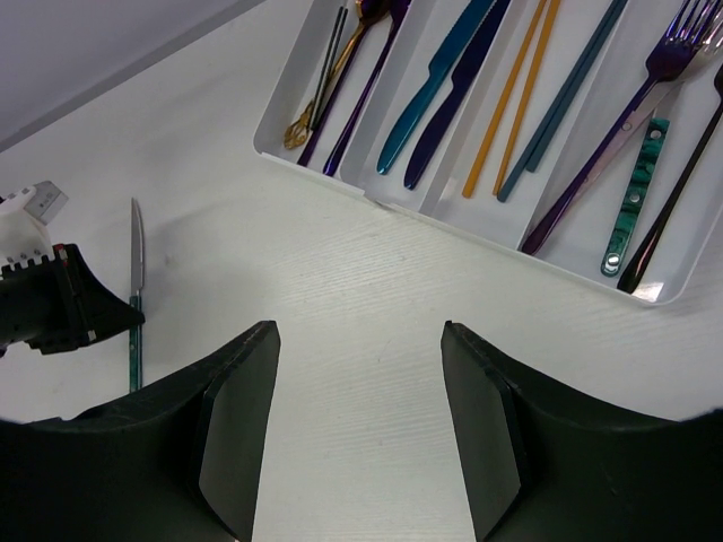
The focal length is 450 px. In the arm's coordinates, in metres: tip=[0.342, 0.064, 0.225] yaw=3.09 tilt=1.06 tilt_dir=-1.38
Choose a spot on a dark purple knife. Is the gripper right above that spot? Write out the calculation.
Dark purple knife: at (465, 72)
Spot straight below the gripper: (475, 335)
Error right in the picture ≈ 0.003 m
Error up in the picture ≈ 0.220 m
Picture right, in the arm's axes = (cos(yaw), sin(yaw)) = (cos(3.09), sin(3.09)) = (-0.999, 0.052)
Picture up, in the arm's axes = (-sin(yaw), cos(yaw)) = (-0.052, -0.999)
Move = error right × picture right + error up × picture up = 0.003 × (-0.999, 0.052) + 0.220 × (-0.052, -0.999) = (-0.014, -0.220) m
New position = tip + move = (0.342, 0.064) + (-0.014, -0.220) = (0.328, -0.156) m
Distance to move = √((-0.014)² + (-0.220)²) = 0.220 m
Lined up (within 0.02 m)? 0.220 ≥ 0.02, so no
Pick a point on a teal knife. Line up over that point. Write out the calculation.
Teal knife: at (392, 147)
Spot straight below the gripper: (475, 335)
Error right in the picture ≈ -0.064 m
Error up in the picture ≈ 0.165 m
Picture right, in the arm's axes = (cos(yaw), sin(yaw)) = (cos(3.09), sin(3.09)) = (-0.999, 0.052)
Picture up, in the arm's axes = (-sin(yaw), cos(yaw)) = (-0.052, -0.999)
Move = error right × picture right + error up × picture up = -0.064 × (-0.999, 0.052) + 0.165 × (-0.052, -0.999) = (0.055, -0.168) m
New position = tip + move = (0.342, 0.064) + (0.055, -0.168) = (0.397, -0.104) m
Distance to move = √(0.055² + (-0.168)²) = 0.177 m
Lined up to begin with (within 0.02 m)? 0.177 ≥ 0.02, so no
